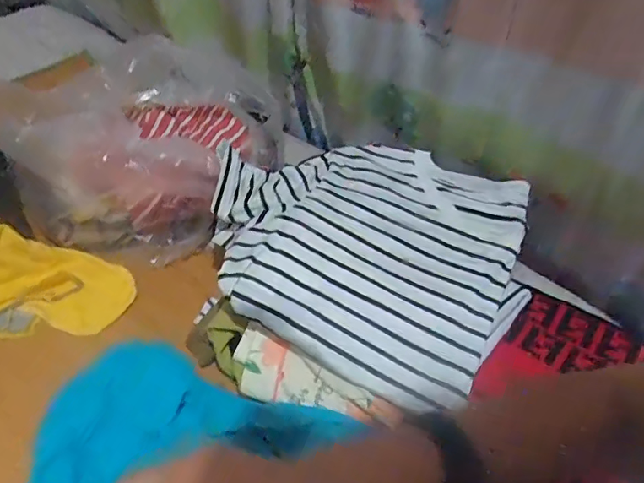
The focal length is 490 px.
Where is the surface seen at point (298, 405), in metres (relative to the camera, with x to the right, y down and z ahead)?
(-0.022, 0.148, 0.441)

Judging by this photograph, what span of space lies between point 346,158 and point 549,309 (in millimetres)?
298

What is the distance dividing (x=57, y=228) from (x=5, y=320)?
13.3 cm

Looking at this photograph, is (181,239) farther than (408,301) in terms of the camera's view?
Yes

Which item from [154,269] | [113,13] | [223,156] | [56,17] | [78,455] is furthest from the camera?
[56,17]

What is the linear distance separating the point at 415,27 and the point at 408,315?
33.5 centimetres

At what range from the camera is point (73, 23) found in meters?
1.147

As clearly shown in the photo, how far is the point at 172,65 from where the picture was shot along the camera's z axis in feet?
2.374

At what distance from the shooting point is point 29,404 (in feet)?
1.564

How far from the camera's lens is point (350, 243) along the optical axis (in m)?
0.507

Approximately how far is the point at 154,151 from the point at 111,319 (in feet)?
0.656

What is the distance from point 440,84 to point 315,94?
211 millimetres

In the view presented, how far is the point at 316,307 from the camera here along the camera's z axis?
45.8 cm

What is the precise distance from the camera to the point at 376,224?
1.728 ft

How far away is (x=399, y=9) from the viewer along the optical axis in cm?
56.4

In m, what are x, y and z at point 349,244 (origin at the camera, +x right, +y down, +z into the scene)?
(0.028, 0.003, 0.506)

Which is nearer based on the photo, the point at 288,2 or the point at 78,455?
the point at 78,455

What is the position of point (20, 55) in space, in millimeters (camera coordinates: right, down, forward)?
(-734, -453, 1152)

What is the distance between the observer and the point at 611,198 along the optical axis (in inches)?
21.91

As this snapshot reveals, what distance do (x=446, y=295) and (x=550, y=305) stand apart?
18.0 cm

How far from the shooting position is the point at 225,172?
0.530 m

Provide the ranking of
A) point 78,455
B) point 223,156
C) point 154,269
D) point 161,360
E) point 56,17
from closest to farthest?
point 78,455, point 161,360, point 223,156, point 154,269, point 56,17
